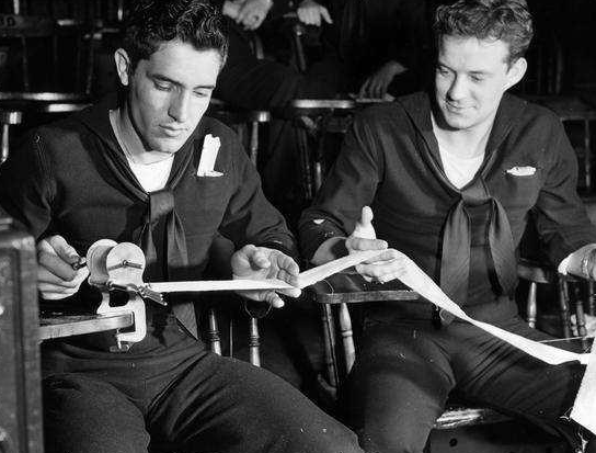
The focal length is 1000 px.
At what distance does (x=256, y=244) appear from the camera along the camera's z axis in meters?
2.71

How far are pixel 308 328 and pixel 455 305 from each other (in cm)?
123

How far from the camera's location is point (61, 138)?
2.50m

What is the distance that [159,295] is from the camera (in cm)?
223

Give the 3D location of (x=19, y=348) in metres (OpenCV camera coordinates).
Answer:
(-0.44, 0.19, 1.57)

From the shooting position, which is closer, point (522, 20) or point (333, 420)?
point (333, 420)

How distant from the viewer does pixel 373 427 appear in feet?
8.43

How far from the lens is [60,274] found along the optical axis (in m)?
2.25

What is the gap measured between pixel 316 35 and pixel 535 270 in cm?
225

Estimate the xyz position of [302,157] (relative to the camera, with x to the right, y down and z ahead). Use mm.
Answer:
(23, -318, 4592)

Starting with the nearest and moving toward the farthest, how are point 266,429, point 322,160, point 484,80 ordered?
1. point 266,429
2. point 484,80
3. point 322,160

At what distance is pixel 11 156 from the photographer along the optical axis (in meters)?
2.49

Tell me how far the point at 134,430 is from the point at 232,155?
32.5 inches

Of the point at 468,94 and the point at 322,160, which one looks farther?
the point at 322,160

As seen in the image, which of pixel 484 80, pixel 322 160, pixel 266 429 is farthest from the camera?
pixel 322 160

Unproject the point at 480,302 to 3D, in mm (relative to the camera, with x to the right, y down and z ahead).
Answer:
(545, 226, 2987)

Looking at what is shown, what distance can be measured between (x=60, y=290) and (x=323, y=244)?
80 centimetres

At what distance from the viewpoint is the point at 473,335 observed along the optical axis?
2.89 metres

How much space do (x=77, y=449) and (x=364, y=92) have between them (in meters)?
2.92

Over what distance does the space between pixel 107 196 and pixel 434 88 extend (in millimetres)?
1092

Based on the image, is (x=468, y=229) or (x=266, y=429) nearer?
(x=266, y=429)

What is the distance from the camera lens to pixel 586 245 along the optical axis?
3.01 m

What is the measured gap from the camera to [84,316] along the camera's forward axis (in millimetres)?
2118
